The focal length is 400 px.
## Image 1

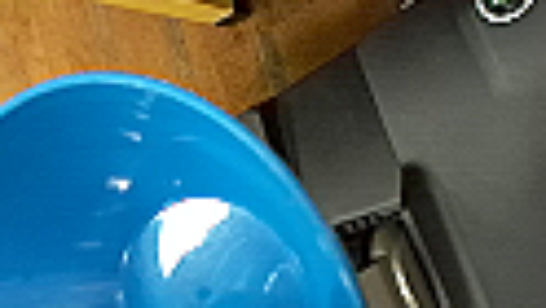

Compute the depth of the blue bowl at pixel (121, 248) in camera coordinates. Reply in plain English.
Depth: 18.9 centimeters.
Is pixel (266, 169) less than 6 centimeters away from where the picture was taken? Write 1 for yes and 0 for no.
0
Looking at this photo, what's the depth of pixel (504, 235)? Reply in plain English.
Somewhere near 41.3 centimeters.
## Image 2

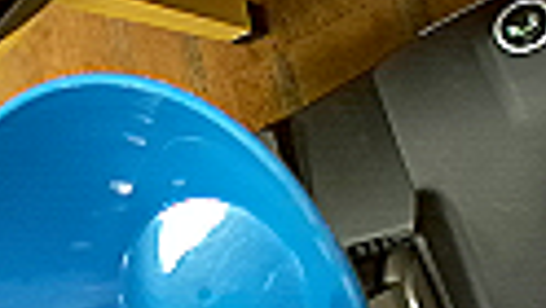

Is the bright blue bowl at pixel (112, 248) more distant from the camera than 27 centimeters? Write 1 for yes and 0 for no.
0
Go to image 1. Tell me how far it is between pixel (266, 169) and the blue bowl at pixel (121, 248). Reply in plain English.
It's about 10.0 centimeters.
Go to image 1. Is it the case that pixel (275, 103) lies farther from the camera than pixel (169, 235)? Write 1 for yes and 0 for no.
1
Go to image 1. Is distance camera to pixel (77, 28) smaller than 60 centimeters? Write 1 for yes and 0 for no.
0
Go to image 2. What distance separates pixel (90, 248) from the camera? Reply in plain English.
It's about 17.9 centimeters away.
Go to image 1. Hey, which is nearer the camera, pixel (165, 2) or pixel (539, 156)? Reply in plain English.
It's pixel (539, 156).
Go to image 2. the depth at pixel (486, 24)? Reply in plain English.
43.7 centimeters, roughly.
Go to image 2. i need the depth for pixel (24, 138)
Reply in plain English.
14.5 centimeters.
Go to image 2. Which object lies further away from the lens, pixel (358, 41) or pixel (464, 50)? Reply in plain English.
Pixel (358, 41) is further.
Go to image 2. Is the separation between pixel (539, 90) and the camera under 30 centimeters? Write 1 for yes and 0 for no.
0
